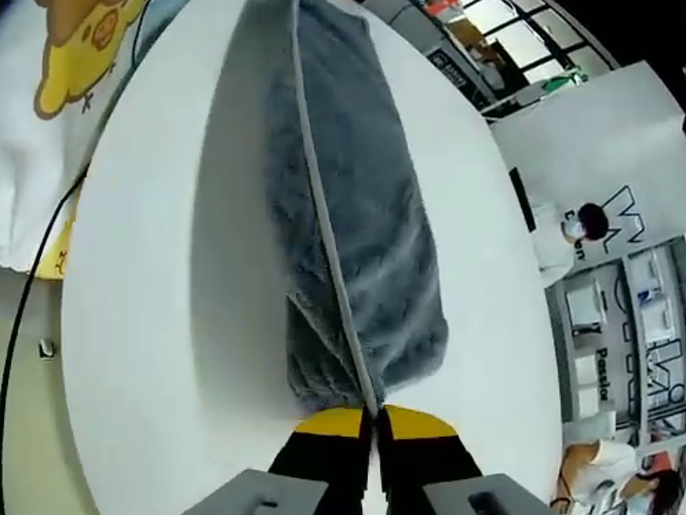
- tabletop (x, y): <153, 327>
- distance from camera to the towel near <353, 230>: 10.6 in
